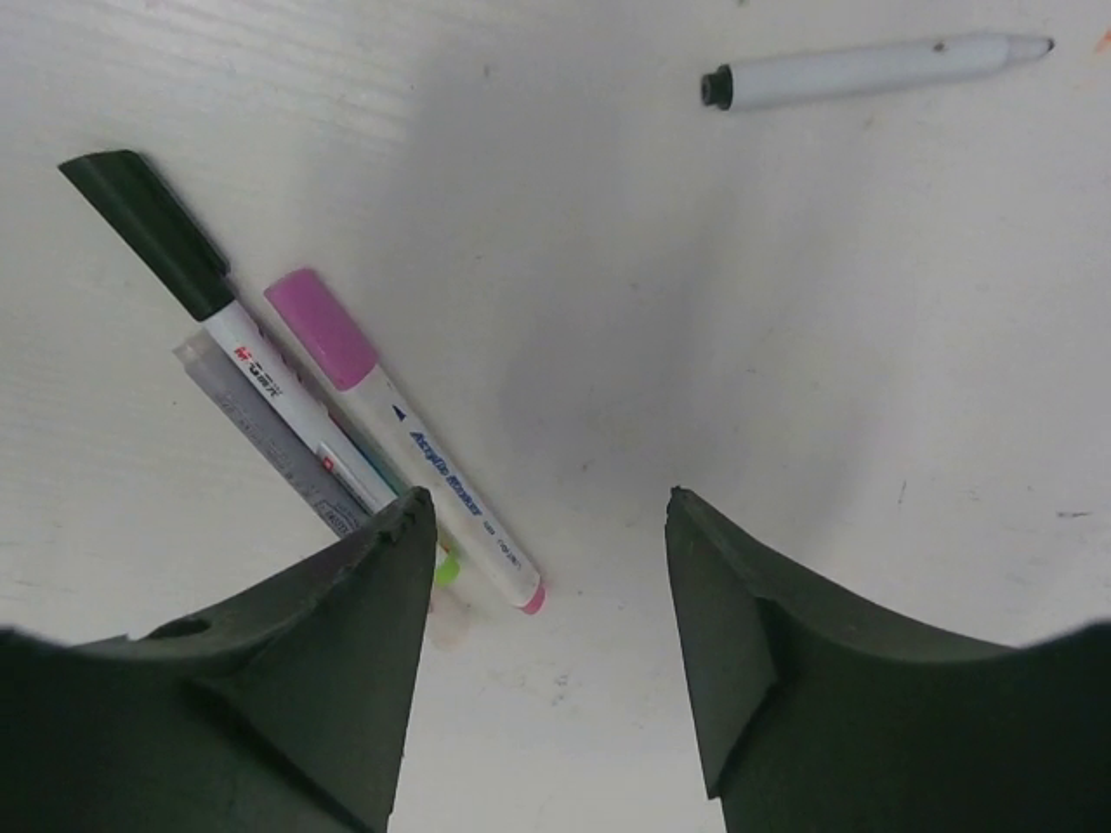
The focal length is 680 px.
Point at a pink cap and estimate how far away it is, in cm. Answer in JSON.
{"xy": [306, 304], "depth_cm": 16.6}
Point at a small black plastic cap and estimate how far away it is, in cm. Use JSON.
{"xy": [129, 195], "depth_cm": 14.9}
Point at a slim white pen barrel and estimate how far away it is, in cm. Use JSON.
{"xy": [372, 403], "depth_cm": 17.9}
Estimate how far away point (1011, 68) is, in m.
0.165
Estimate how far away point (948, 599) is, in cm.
24.4
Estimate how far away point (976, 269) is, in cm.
18.8
